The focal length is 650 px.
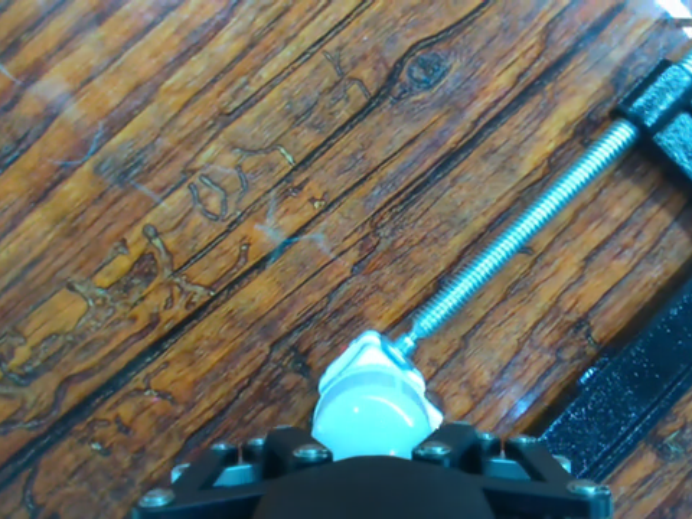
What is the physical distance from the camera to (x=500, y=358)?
0.360 metres

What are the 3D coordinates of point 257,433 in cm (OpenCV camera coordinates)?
(-4.9, 9.6, 36.5)

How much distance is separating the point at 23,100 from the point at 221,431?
0.210m

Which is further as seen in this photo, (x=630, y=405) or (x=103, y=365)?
(x=103, y=365)

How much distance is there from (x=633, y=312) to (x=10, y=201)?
348 mm

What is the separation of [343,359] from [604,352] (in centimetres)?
14.4

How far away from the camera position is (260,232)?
364 millimetres

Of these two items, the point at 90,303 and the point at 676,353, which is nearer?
the point at 676,353

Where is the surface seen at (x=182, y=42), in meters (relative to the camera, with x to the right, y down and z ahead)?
(-0.089, -0.119, 0.364)

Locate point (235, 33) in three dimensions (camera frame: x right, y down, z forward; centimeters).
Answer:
(-6.0, -12.4, 36.3)

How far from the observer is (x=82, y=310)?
36.8cm

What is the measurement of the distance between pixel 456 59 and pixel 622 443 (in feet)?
0.747

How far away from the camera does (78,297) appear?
1.206 feet

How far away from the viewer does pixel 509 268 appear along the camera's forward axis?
1.177 ft

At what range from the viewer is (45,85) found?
14.41 inches

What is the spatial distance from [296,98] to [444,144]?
0.086 meters

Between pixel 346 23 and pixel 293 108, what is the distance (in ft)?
0.182

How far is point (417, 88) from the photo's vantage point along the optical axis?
0.359 m

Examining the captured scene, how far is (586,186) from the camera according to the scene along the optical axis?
0.356m

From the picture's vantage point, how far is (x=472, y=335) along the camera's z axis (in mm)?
360
